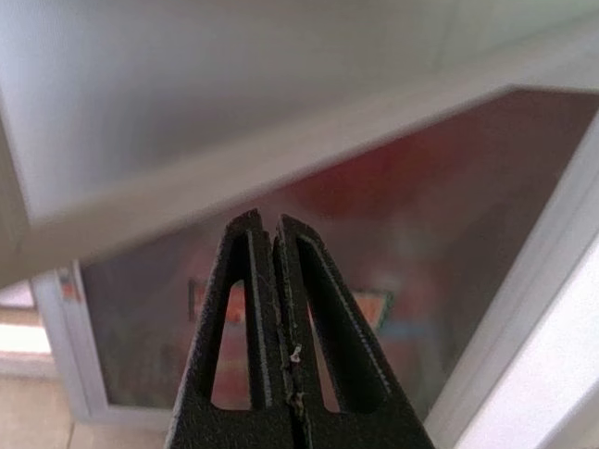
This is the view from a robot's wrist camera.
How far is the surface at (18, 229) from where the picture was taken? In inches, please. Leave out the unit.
9.9

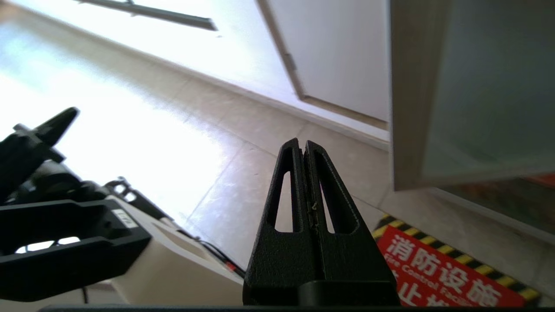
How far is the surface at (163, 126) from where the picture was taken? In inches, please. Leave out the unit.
86.1

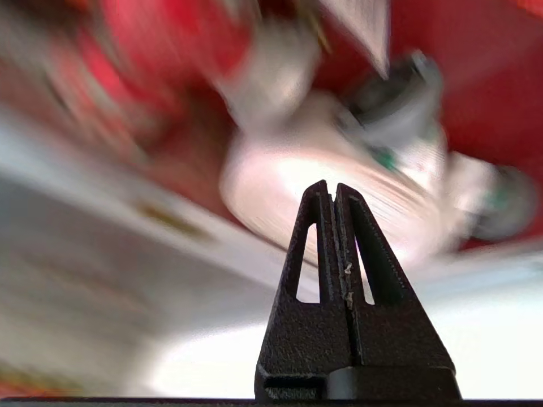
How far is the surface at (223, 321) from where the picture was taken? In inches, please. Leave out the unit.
31.7

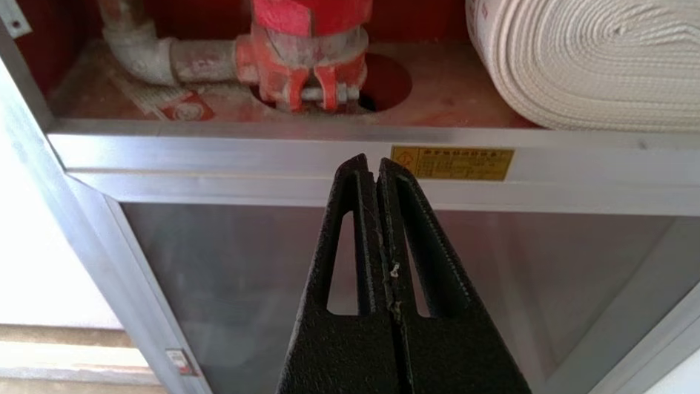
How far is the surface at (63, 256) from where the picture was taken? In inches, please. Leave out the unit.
34.1

